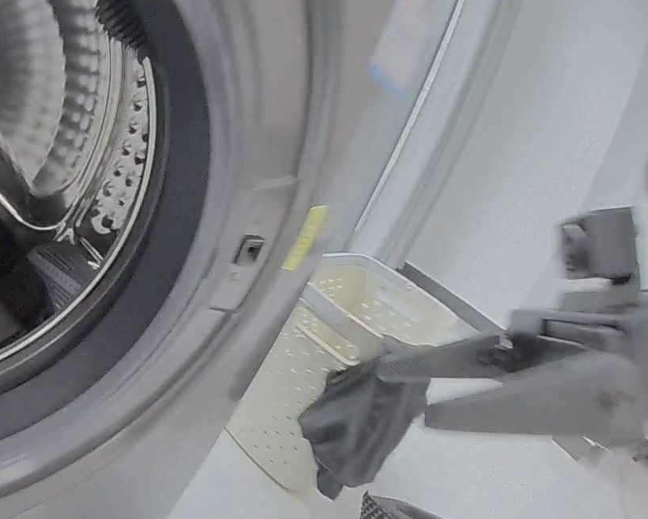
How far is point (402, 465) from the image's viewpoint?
3.137 feet

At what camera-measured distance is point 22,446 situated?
19.7 centimetres

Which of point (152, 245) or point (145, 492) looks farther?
point (145, 492)

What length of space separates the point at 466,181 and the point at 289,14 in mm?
2335

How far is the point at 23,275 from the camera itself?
13.02 inches

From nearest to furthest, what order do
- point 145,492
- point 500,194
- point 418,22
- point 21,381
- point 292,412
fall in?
point 21,381
point 418,22
point 145,492
point 292,412
point 500,194

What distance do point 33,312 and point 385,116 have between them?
334mm

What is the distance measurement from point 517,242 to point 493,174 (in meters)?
0.369

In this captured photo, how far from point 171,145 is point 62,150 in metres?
0.289

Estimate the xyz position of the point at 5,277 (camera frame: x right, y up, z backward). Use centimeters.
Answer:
(-28.8, -1.2, -30.5)

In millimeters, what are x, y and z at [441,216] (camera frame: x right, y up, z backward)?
(663, 241, -2446)

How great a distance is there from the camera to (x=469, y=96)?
2.055m

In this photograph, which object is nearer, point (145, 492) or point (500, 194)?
point (145, 492)

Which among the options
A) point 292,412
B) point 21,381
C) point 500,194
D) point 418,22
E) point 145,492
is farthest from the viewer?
point 500,194

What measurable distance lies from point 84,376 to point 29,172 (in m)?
0.289

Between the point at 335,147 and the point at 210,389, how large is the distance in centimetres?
22.3

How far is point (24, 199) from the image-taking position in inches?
15.32

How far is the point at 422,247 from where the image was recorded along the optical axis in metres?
2.496

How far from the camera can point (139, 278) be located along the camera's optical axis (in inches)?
10.10

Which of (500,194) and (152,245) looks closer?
(152,245)

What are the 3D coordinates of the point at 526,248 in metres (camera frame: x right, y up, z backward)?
(1.080, 0.069, -2.259)

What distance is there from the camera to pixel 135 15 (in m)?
0.155

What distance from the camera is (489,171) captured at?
2.320m
